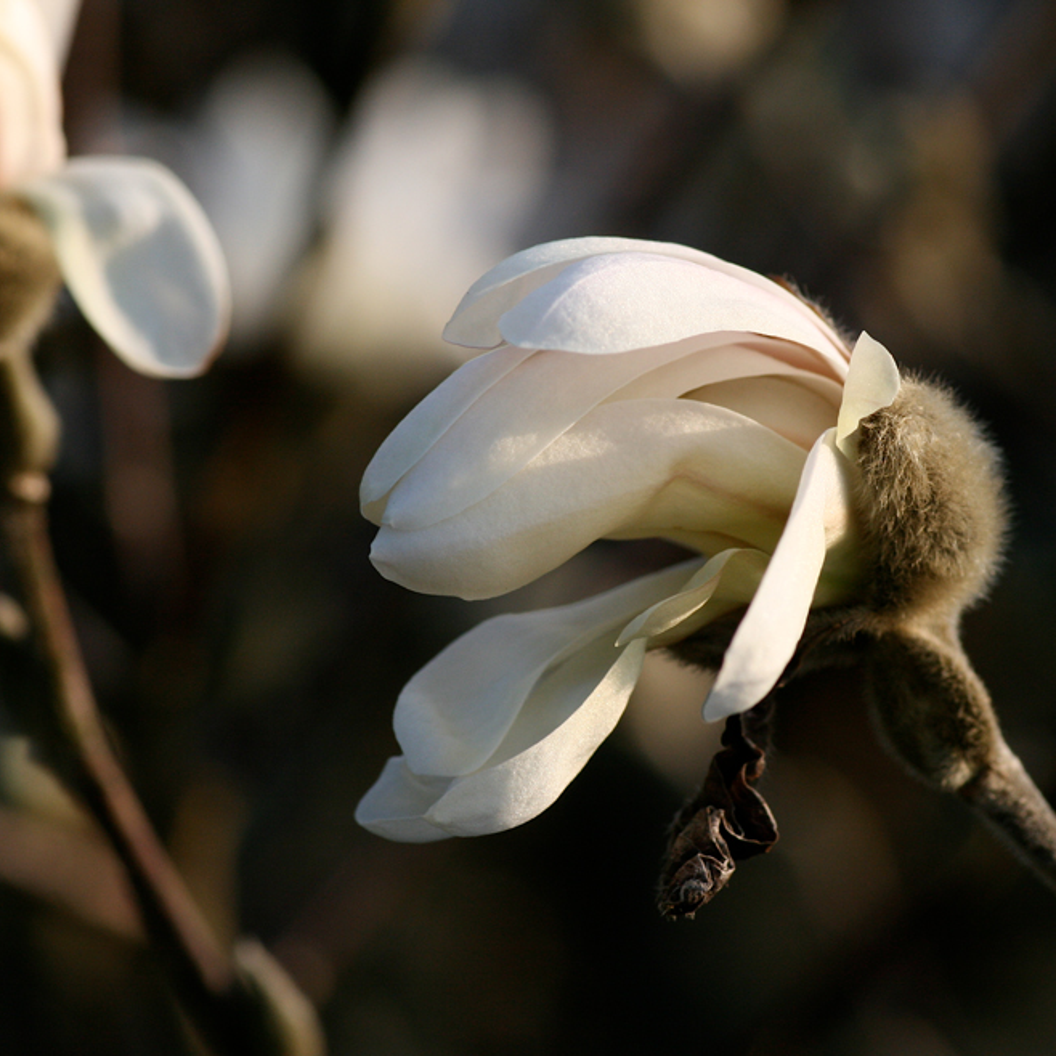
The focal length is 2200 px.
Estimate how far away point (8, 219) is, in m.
0.206
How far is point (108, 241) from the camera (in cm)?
20.3
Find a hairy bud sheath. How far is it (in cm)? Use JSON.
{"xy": [926, 576], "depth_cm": 16.5}
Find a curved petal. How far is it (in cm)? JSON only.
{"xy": [554, 413], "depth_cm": 15.6}
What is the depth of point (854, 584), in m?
0.167
